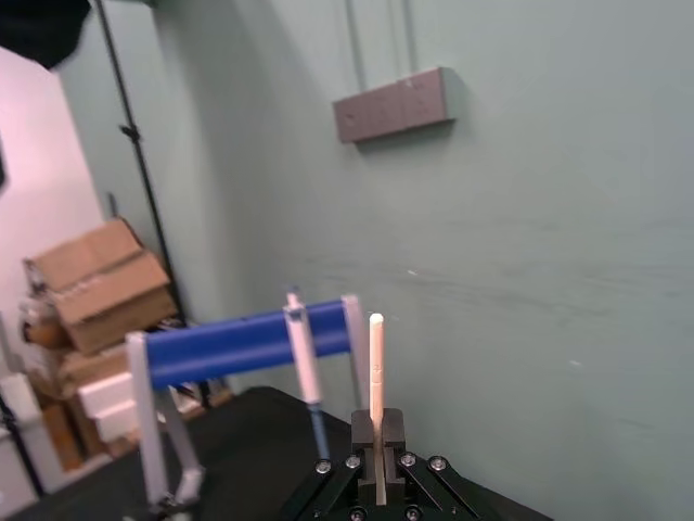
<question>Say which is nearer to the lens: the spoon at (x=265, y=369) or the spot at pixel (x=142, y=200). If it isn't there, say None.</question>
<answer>None</answer>
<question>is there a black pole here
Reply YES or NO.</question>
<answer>YES.</answer>
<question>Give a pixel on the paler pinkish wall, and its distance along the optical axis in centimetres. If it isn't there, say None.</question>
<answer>(x=49, y=163), 222 centimetres</answer>
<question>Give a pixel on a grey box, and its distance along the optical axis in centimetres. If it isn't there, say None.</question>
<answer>(x=393, y=105), 78 centimetres</answer>
